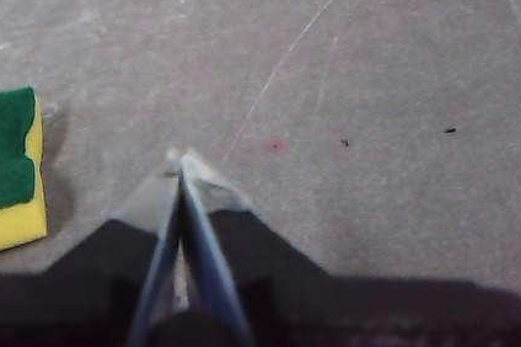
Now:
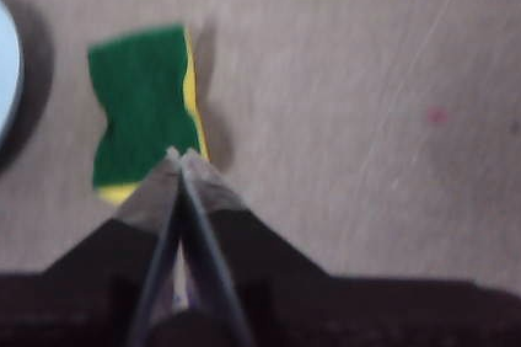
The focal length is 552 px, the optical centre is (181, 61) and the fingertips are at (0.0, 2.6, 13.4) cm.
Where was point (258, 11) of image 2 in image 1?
[112, 93]
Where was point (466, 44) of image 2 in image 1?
[296, 92]
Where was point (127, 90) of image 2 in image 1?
out of view
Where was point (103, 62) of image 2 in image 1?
out of view
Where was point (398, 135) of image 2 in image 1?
[241, 165]
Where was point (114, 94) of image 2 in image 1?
out of view
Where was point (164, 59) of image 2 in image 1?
[9, 112]
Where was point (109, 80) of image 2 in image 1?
out of view
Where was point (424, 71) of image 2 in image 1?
[262, 115]
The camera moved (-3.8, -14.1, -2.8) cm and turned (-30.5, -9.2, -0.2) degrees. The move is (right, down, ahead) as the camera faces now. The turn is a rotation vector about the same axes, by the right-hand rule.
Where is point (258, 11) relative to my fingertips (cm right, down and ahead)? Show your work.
In image 1: (112, 93)
Lens distortion: small
Corrected for the turn = (112, 93) rotated by (30.5, 9.2, 0.2) degrees = (201, -222)
Disparity in y = -222 - 11 = -233 px
Pixels from centre = -222 - 61 = -283 px
Depth = (focal length * move down - pixels from centre * move ahead) / disparity = (552 * (-14.1) - (-283) * (-2.8)) / (-233) = (-7783.2 - 792.4) / (-233) = -8575.6 / (-233) = 36.8 cm
Right of the camera = (x - centre x) * depth / focal length = (258 - 181) * 36.8 / 552 = 5.1 cm
Down from the camera = (y - centre y) * depth / focal length = (11 - 61) * 36.8 / 552 = -3.3 cm
From the fingertips = (right, down, depth) - fingertips = (5.1, -3.3, 36.8) - (0.0, 2.6, 13.4) = (5.1, -5.9, 23.4) cm
If I closed now, would that point be between the fingertips? no
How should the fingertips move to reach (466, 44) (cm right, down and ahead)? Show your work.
In image 1: (296, 92)
Lens distortion: small
Corrected for the turn = (296, 92) rotated by (30.5, 9.2, 0.2) degrees = (417, -231)
Disparity in y = -231 - 44 = -275 px
Pixels from centre = -231 - 61 = -292 px
Depth = (focal length * move down - pixels from centre * move ahead) / disparity = (552 * (-14.1) - (-292) * (-2.8)) / (-275) = (-7783.2 - 817.6) / (-275) = -8600.8 / (-275) = 31.3 cm
Right of the camera ≈ 16.0 cm
Down from the camera ≈ -0.9 cm
From the fingertips = (right, down, depth) - fingertips = (16.0, -0.9, 31.3) - (0.0, 2.6, 13.4) = (16.0, -3.5, 17.9) cm
If I closed now, would that point be between the fingertips? no
